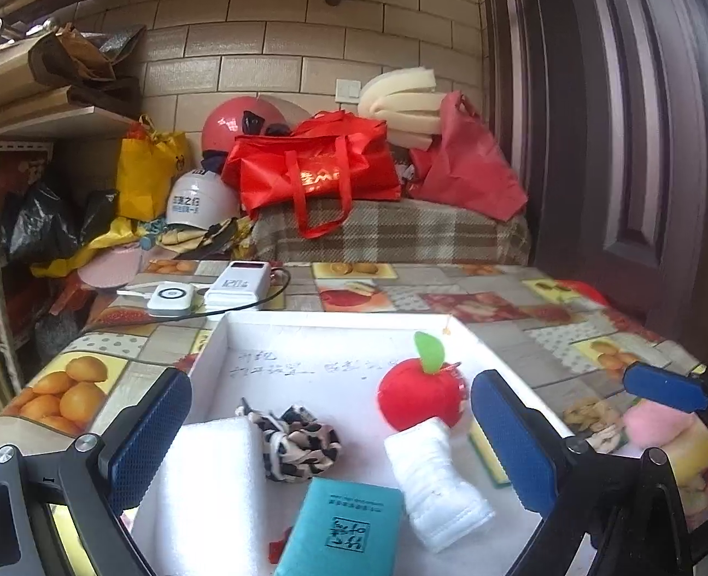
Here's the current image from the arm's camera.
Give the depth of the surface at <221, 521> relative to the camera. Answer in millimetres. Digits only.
127

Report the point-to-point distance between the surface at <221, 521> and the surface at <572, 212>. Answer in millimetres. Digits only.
1092

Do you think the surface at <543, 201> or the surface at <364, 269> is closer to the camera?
surface at <364, 269>

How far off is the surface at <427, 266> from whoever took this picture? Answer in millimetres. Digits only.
709

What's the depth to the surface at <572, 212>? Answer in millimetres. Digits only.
858

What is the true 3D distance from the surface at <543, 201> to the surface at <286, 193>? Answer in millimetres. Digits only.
708

